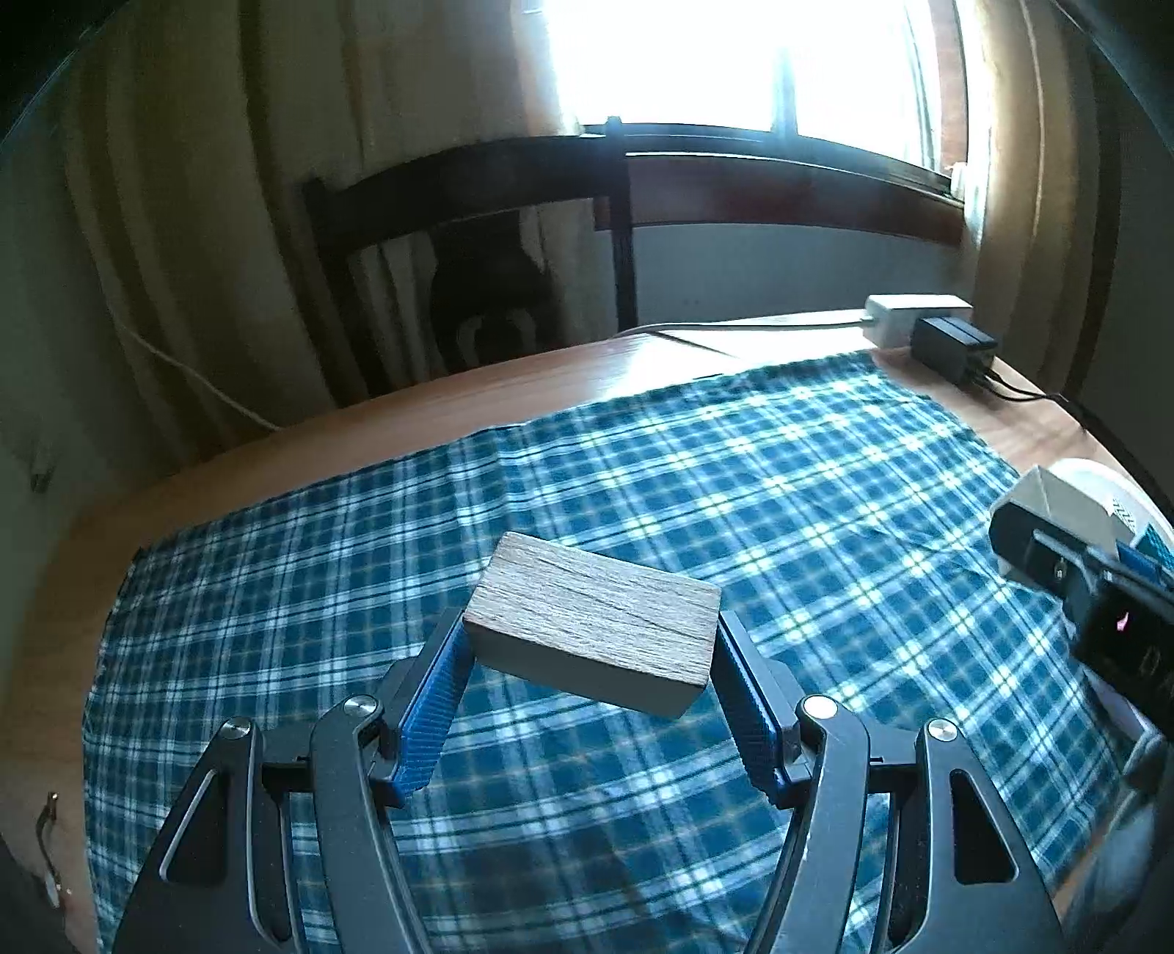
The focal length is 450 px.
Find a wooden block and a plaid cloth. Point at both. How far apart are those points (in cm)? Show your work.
Wooden block: at (560, 617), depth ≈ 10.4 cm
Plaid cloth: at (569, 823), depth ≈ 12.0 cm
Difference in the image plane ≈ 7.8 cm
Depth difference = 12.0 - 10.4 = 1.6 cm
Straight-line distance = sqrt(difference in the image plane^2 + depth difference^2) = sqrt(7.8^2 + 1.6^2) = 8.0 cm
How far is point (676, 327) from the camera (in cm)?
39.1
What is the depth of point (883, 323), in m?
0.320
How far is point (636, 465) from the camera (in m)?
0.247
